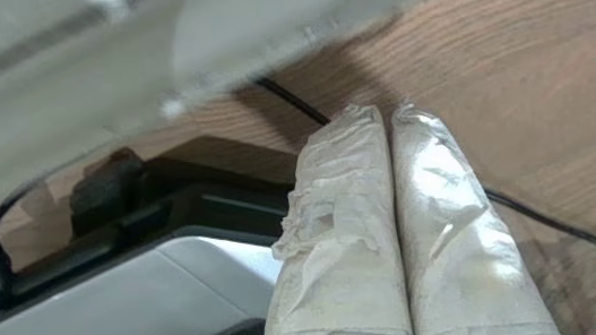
Operator: What's the depth to the spot at (174, 321)? Give it in centimeters.
Robot: 55.2 centimeters
Operator: How far away does the spot at (475, 131) sit from the point where this was shot? Give it in centimeters.
Robot: 77.0 centimeters
Operator: What's the 3D distance the spot at (174, 321) to the spot at (567, 41)? Give it in centimeters.
Robot: 47.3 centimeters
Operator: The spot at (543, 140) is how far from the camera? Give it in centimeters.
Robot: 77.8 centimeters
Operator: The spot at (576, 63) is how far from the camera? Give it in centimeters.
Robot: 74.0 centimeters
